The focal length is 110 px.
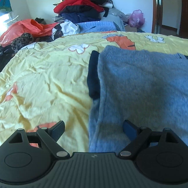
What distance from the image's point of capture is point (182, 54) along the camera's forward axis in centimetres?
28.9

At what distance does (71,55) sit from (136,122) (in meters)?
0.268

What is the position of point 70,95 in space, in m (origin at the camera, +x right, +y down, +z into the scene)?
(-0.046, 0.002, 0.211)

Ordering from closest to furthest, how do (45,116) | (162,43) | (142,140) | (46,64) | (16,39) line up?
1. (142,140)
2. (45,116)
3. (46,64)
4. (162,43)
5. (16,39)

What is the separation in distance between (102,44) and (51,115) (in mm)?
279

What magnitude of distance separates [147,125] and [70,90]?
0.529 ft

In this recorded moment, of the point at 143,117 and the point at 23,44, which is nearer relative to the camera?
the point at 143,117

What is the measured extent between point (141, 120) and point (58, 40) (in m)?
0.506

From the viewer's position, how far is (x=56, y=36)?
0.600 meters

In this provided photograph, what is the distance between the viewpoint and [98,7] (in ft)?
3.987

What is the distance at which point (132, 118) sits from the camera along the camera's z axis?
154 millimetres

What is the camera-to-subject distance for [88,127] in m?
0.156

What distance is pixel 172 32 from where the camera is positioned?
2.420m

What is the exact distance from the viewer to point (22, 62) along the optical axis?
0.326m

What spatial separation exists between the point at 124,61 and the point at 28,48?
0.415m

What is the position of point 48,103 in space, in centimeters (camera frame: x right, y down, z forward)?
(-9.2, 1.8, 20.4)

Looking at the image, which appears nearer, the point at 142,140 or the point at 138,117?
the point at 142,140

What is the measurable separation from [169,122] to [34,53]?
0.446 metres

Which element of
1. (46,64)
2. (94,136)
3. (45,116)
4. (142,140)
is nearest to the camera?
(142,140)

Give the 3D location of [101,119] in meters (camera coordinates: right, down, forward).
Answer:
(0.011, 0.037, 0.150)

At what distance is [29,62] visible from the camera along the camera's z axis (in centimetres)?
31.5

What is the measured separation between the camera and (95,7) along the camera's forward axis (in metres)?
1.188

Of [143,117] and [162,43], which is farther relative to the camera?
[162,43]
